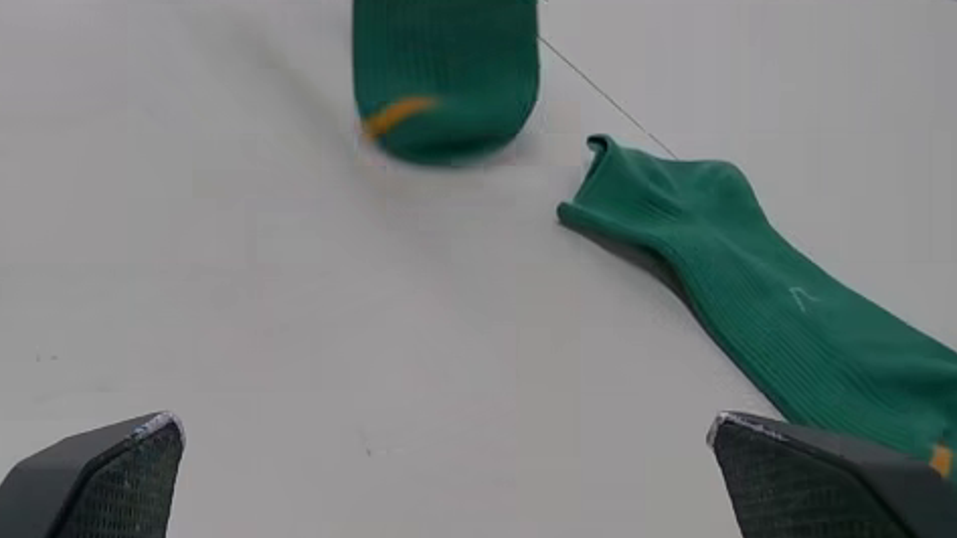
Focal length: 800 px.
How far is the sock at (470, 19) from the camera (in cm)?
36.4
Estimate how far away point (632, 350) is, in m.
0.302
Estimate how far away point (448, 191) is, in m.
0.353
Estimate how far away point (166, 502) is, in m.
0.099
